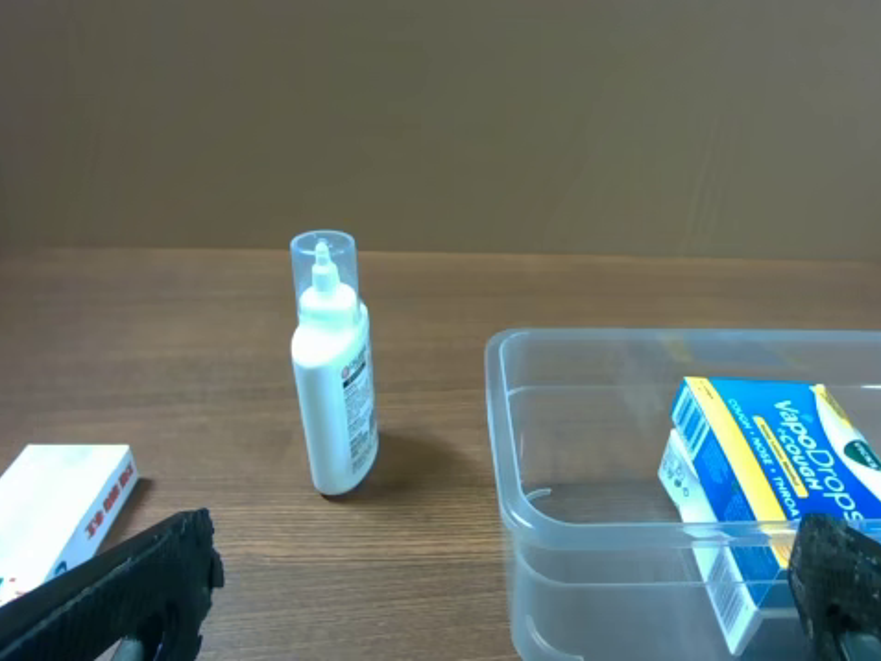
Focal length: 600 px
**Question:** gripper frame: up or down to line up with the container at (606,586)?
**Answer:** down

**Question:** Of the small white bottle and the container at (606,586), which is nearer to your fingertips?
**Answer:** container

